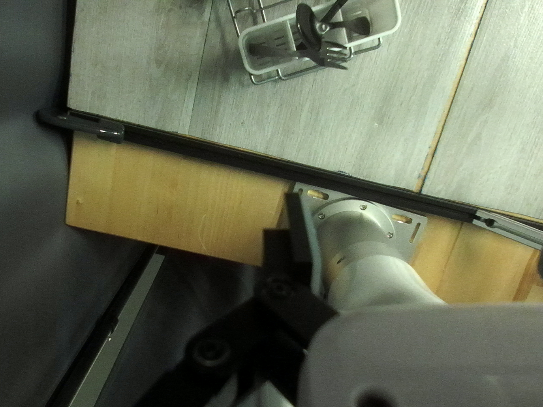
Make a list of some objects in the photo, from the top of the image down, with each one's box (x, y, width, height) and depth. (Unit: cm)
white cutlery basket: [227, 0, 174, 84], 41.8 cm
black spoon: [296, 3, 26, 48], 37.3 cm

